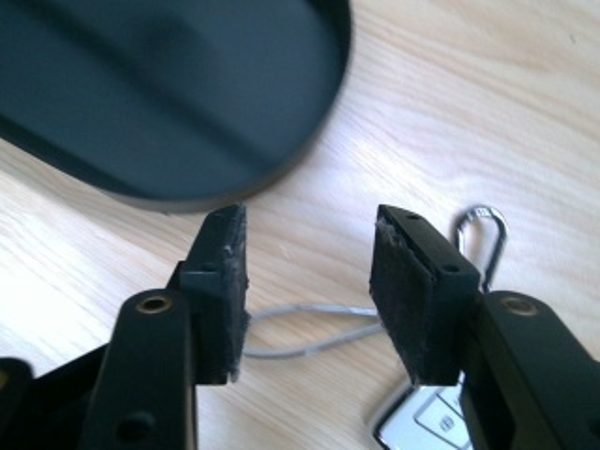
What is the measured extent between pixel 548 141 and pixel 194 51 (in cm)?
18.2

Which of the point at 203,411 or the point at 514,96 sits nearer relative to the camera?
the point at 203,411

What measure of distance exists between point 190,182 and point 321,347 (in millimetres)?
97

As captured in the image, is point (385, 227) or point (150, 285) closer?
point (385, 227)

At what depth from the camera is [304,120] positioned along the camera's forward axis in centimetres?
19.8

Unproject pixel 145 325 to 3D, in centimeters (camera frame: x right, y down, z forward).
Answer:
(-2.5, 1.6, 6.4)

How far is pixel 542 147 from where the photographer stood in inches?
8.23

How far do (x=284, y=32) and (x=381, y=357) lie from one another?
0.536 ft

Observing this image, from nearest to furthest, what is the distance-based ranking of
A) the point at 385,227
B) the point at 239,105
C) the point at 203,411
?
the point at 385,227, the point at 203,411, the point at 239,105

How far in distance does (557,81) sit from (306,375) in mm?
194

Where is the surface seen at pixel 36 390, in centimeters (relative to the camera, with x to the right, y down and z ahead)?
(-3.8, 2.4, 5.6)

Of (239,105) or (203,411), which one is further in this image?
(239,105)

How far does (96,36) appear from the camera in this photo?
0.196m

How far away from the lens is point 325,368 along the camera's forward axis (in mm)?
183

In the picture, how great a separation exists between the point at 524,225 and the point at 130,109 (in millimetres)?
198

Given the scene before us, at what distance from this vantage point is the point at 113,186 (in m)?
0.186

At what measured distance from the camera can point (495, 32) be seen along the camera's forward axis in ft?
0.712

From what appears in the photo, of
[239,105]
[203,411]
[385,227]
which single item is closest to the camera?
[385,227]

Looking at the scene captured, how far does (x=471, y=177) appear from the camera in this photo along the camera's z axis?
8.00 inches

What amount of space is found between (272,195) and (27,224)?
115mm

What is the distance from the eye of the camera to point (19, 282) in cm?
17.8

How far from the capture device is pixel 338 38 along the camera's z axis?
205 millimetres

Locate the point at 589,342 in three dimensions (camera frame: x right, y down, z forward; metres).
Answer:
(0.134, 0.054, 0.196)
